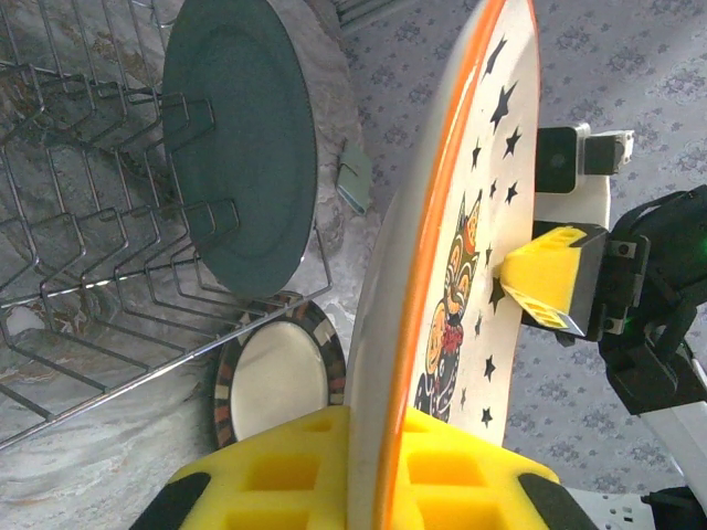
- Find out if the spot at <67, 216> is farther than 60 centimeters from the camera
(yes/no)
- no
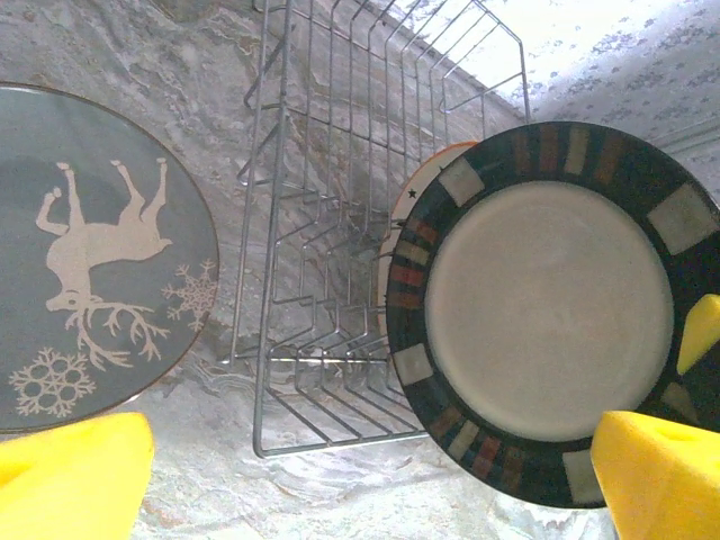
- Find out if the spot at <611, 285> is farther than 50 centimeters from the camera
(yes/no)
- no
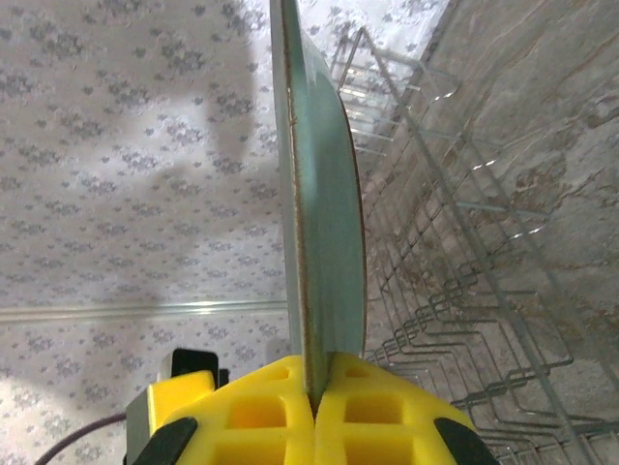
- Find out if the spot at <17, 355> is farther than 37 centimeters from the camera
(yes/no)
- yes
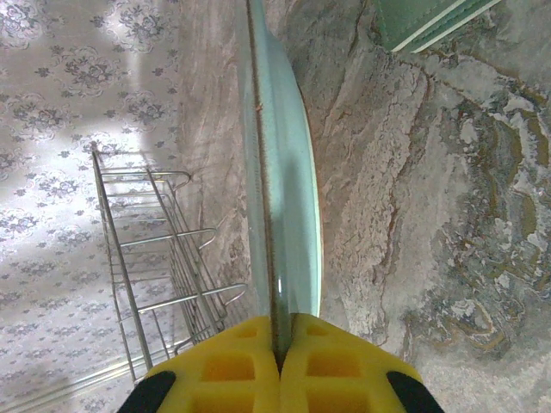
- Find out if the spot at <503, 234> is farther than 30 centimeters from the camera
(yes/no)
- no
